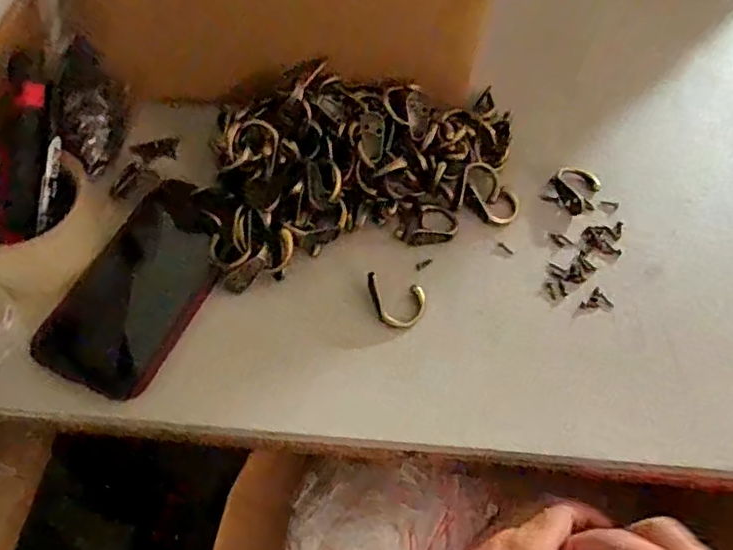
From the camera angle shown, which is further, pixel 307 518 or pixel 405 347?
pixel 307 518

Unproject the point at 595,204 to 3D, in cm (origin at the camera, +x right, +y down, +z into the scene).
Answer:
(17.9, -5.5, 47.4)

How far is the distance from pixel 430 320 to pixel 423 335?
1.2cm

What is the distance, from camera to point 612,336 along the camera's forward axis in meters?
0.42

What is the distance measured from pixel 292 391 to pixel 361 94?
23.5 centimetres

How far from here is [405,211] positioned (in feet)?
1.48

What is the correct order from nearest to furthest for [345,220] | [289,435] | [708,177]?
[289,435]
[345,220]
[708,177]

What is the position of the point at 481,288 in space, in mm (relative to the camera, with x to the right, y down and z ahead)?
(82, 10, 431)

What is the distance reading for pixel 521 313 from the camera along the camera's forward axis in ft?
1.38

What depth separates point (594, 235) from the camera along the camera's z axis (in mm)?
459

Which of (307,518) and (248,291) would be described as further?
(307,518)

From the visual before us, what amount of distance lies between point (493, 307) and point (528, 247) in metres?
0.06

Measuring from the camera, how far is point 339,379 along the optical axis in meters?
0.40

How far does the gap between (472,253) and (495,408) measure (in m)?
0.12

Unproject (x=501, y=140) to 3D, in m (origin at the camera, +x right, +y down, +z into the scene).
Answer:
(0.106, -0.105, 0.473)

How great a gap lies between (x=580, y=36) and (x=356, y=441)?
40.3 cm

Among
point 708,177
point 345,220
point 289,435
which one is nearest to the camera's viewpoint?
point 289,435

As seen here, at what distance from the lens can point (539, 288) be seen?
1.415 feet

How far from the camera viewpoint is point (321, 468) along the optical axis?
514mm

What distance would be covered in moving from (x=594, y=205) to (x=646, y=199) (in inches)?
1.66

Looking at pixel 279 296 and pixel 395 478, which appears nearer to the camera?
pixel 279 296

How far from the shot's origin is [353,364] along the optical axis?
406 mm

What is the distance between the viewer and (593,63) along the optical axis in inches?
20.98
